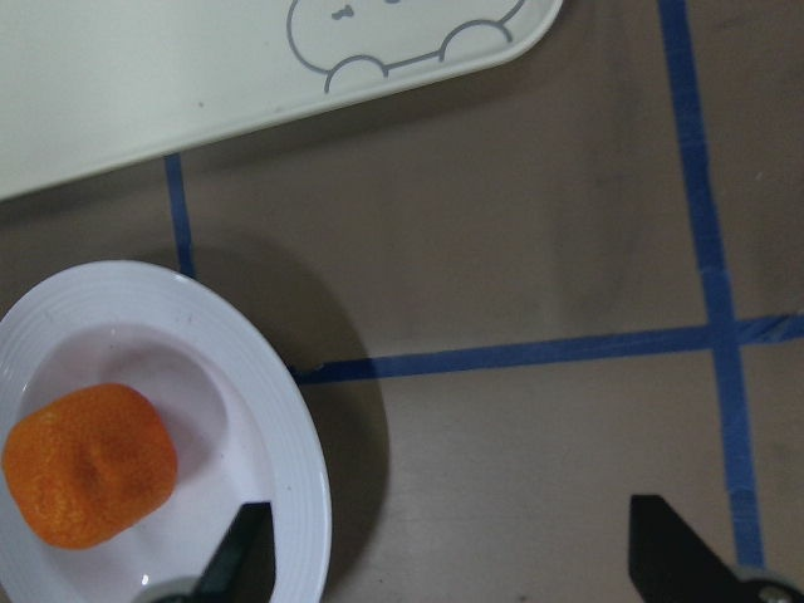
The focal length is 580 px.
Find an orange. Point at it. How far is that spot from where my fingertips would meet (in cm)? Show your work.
Where the fingertips would meet: pixel (447, 511), depth: about 16.0 cm
Orange: pixel (91, 461), depth: about 25.6 cm
Ahead = object depth - fingertip depth = 25.6 - 16.0 = 9.6 cm
Right of the fingertips: about -14.9 cm
Down from the fingertips: about 1.3 cm
Total distance = sqrt(ahead^2 + right^2 + down^2) = sqrt(9.6^2 + (-14.9)^2 + 1.3^2) = 17.8 cm
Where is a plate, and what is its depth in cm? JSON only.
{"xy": [138, 325], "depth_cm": 28.3}
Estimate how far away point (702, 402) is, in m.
0.23
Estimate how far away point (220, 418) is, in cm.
29.4
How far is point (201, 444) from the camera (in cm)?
30.3
